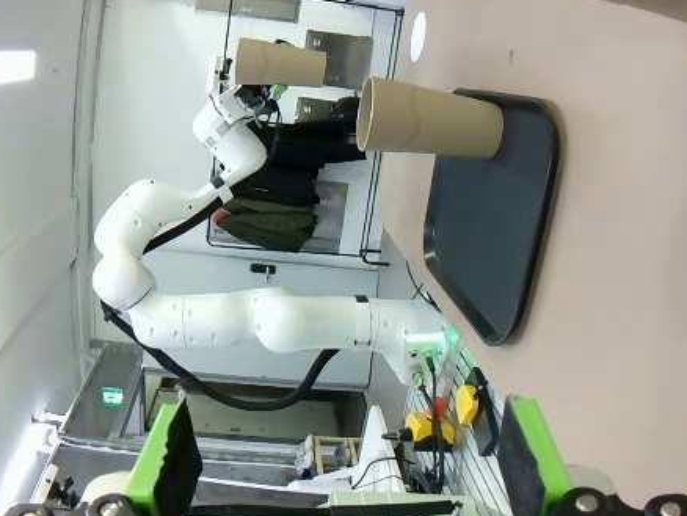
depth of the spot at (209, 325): 109 cm
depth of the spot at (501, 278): 61 cm
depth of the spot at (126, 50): 394 cm
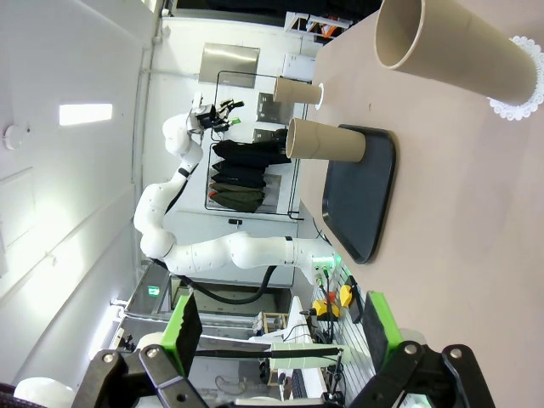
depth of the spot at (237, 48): 385 cm
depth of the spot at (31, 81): 153 cm
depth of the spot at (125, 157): 355 cm
